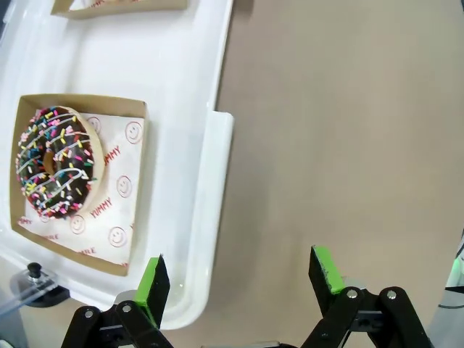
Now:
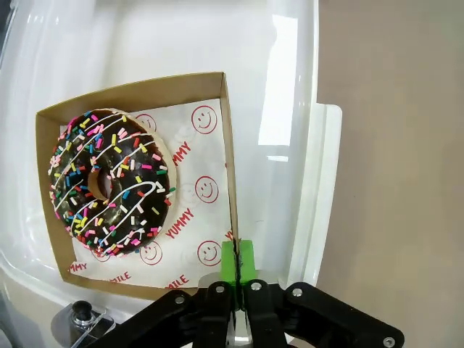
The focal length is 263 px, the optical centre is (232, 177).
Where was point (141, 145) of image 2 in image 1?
[78, 141]
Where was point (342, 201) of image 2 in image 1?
[243, 198]
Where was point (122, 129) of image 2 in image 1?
[70, 126]
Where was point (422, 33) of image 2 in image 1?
[344, 46]
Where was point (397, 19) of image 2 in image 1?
[317, 34]
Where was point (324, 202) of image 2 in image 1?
[215, 195]
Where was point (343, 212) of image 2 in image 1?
[244, 208]
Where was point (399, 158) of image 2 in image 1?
[302, 162]
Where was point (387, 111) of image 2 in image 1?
[292, 119]
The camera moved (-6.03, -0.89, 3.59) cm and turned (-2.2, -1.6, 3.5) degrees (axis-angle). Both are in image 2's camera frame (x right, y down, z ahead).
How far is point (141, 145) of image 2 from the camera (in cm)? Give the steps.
Match in image 1: (78, 141)
Lens distortion: too large to triangulate
Depth by eye ≈ 13.7 cm
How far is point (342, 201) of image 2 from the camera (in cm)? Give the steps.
Match in image 1: (243, 198)
Lens distortion: too large to triangulate
Depth by eye ≈ 16.9 cm
